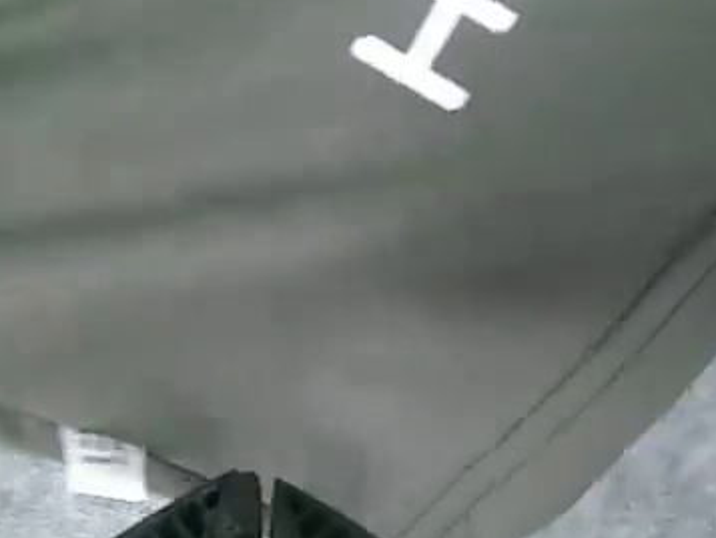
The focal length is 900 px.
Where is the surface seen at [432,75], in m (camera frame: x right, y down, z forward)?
(0.014, -0.036, 0.173)

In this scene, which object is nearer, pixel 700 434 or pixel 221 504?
pixel 221 504

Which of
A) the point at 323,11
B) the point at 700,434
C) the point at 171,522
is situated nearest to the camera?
the point at 171,522

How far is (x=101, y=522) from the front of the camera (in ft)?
0.686

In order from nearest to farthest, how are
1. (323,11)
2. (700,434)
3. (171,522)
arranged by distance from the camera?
1. (171,522)
2. (323,11)
3. (700,434)

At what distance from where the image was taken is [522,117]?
176 mm

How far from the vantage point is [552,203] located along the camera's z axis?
18.1 cm

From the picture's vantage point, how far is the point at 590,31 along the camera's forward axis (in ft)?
0.562

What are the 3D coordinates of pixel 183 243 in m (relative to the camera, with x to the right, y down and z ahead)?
(-0.035, -0.005, 0.182)

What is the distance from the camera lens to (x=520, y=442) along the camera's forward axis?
20.0 centimetres

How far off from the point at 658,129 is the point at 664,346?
0.150 feet

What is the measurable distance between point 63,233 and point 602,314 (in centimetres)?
11.1

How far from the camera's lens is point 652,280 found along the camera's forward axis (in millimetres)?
187

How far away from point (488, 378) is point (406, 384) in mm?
18

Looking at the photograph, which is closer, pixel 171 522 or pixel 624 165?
pixel 171 522

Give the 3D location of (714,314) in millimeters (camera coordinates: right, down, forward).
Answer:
(74, 10, 190)

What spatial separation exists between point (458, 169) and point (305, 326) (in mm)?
44

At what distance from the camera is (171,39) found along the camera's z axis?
0.170 m

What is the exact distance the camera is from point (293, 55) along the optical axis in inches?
6.75

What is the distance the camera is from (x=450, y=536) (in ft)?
0.684

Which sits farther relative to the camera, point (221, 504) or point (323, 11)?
point (323, 11)

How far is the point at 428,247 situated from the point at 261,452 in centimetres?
5.6
